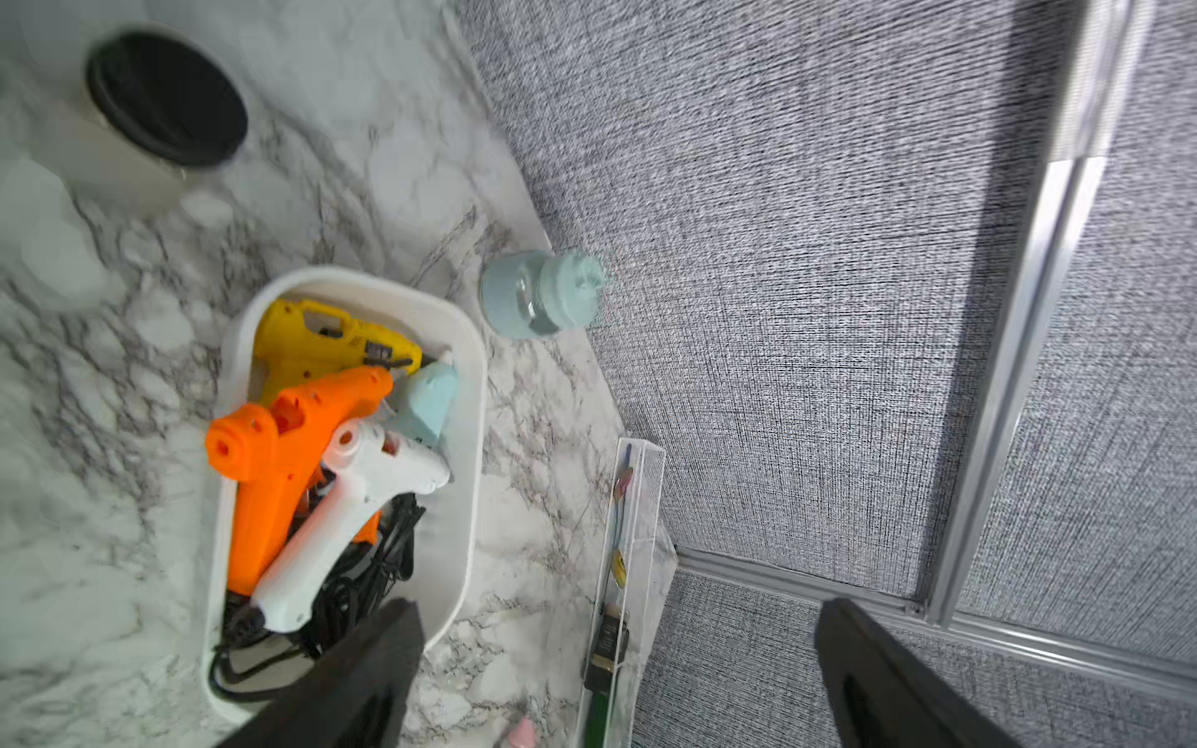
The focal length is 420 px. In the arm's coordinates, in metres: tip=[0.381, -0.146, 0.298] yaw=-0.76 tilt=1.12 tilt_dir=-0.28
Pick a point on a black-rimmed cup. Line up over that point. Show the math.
Black-rimmed cup: pixel (166, 96)
Going straight down, the gripper lands at: (164, 469)
Offset right in the picture ≈ -0.020 m
Offset up in the picture ≈ 0.149 m
Picture right, in the arm's axes = (cos(yaw), sin(yaw)) = (cos(-0.76), sin(-0.76)) = (0.725, -0.689)
Picture up, in the arm's axes = (-sin(yaw), cos(yaw)) = (0.689, 0.725)
Move = offset right × picture right + offset up × picture up = -0.020 × (0.725, -0.689) + 0.149 × (0.689, 0.725) = (0.088, 0.122) m
Goal = tip + move = (0.381, -0.146) + (0.088, 0.122) = (0.469, -0.024) m
Length of the move = √(0.088² + 0.122²) = 0.150 m
Lined up before moving (within 0.02 m)? 0.150 ≥ 0.02, so no
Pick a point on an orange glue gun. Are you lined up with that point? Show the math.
Orange glue gun: pixel (279, 454)
Going straight down, the gripper lands at: (164, 469)
Offset right in the picture ≈ 0.019 m
Offset up in the picture ≈ 0.012 m
Picture right, in the arm's axes = (cos(yaw), sin(yaw)) = (cos(-0.76), sin(-0.76)) = (0.725, -0.689)
Picture up, in the arm's axes = (-sin(yaw), cos(yaw)) = (0.689, 0.725)
Move = offset right × picture right + offset up × picture up = 0.019 × (0.725, -0.689) + 0.012 × (0.689, 0.725) = (0.022, -0.004) m
Goal = tip + move = (0.381, -0.146) + (0.022, -0.004) = (0.403, -0.150) m
Length of the move = √(0.022² + (-0.004)²) = 0.022 m
Lined up (within 0.02 m)? 0.022 ≥ 0.02, so no
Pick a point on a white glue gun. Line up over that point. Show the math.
White glue gun: pixel (363, 492)
Going straight down, the gripper lands at: (164, 469)
Offset right in the picture ≈ 0.059 m
Offset up in the picture ≈ -0.016 m
Picture right, in the arm's axes = (cos(yaw), sin(yaw)) = (cos(-0.76), sin(-0.76)) = (0.725, -0.689)
Picture up, in the arm's axes = (-sin(yaw), cos(yaw)) = (0.689, 0.725)
Move = offset right × picture right + offset up × picture up = 0.059 × (0.725, -0.689) + (-0.016) × (0.689, 0.725) = (0.032, -0.052) m
Goal = tip + move = (0.381, -0.146) + (0.032, -0.052) = (0.413, -0.198) m
Length of the move = √(0.032² + (-0.052)²) = 0.061 m
Lined up before moving (within 0.02 m)? 0.061 ≥ 0.02, so no
